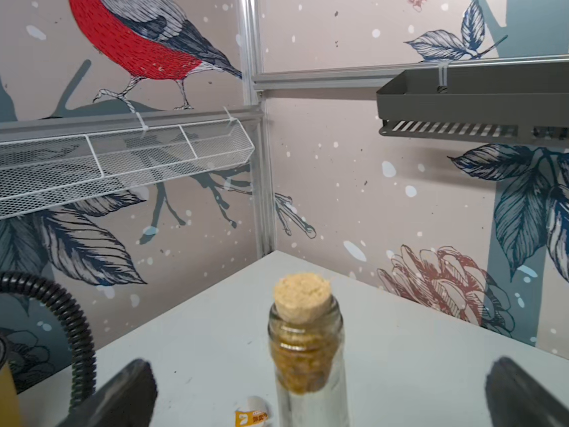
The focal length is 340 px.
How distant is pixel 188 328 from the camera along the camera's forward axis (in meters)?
0.662

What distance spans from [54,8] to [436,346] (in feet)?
2.622

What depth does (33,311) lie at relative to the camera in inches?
24.43

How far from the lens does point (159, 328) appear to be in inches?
26.40

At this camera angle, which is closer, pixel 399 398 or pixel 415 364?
pixel 399 398

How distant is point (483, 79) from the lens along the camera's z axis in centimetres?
46.1

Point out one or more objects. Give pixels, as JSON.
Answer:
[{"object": "cork", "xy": [304, 297]}]

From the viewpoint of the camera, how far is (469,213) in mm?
582

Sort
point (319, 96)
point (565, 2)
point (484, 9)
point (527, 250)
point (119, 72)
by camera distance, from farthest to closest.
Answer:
point (319, 96), point (119, 72), point (527, 250), point (484, 9), point (565, 2)

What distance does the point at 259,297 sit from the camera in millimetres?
729

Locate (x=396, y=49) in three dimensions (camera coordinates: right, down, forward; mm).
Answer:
(211, -286, 591)

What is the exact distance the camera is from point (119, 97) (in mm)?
643

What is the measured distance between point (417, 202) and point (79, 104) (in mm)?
631

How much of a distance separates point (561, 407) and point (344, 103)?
2.228ft

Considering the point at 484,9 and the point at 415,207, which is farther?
the point at 415,207

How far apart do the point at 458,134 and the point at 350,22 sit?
35.0 cm

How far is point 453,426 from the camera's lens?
0.432m

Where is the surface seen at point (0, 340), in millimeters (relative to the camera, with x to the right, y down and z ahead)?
(-351, 145, 478)
